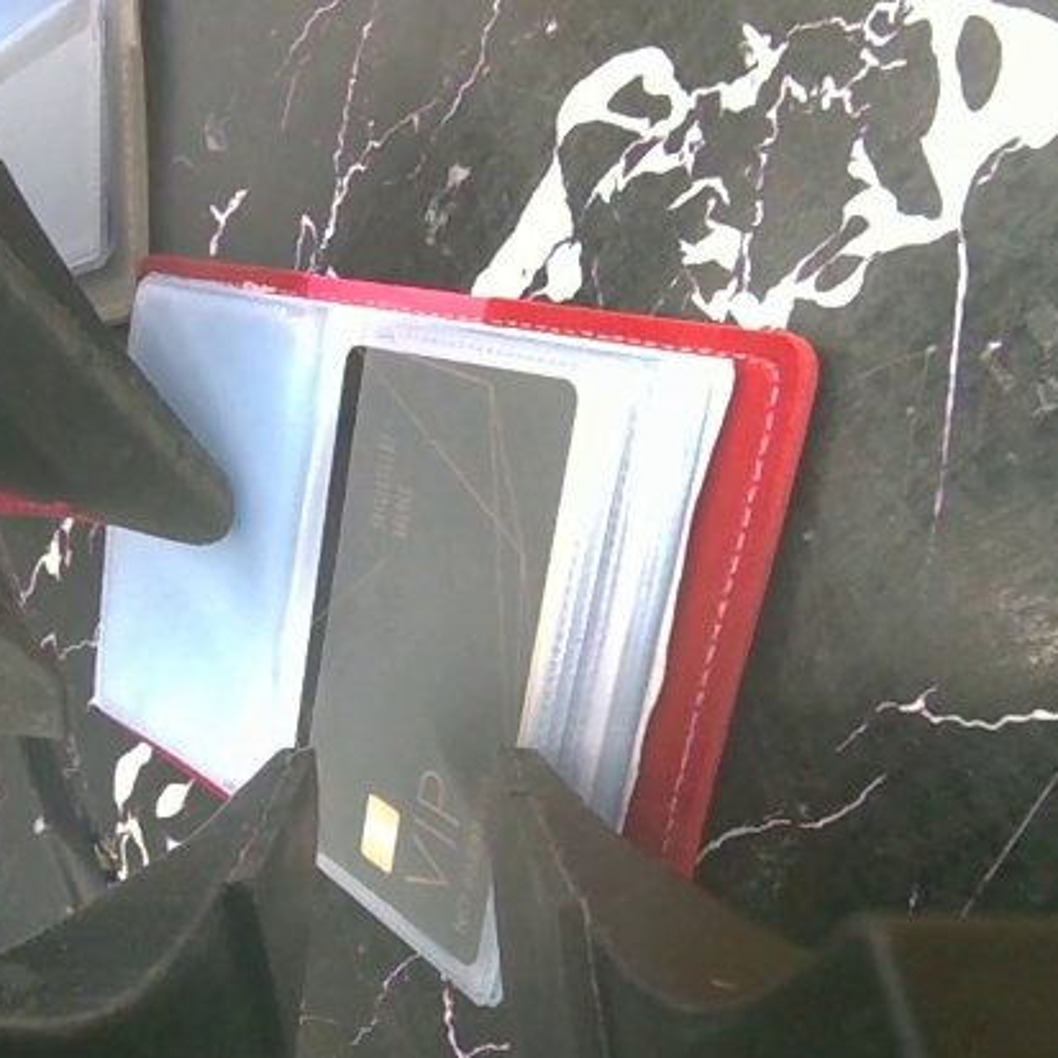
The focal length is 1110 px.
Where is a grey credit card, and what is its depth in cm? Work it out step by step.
Position in the image: (457, 429)
Edges: (375, 892), (466, 365)
Size in the image = √((466 - 375)² + (892 - 365)²) = 535 px
Actual size ≈ 8.4 cm
Distance from the camera = focal length × actual size / size in the image = 1110 × 8.4 / 535 = 17.4 cm
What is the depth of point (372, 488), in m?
0.177
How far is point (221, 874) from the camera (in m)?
0.096
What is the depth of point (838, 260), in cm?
13.3
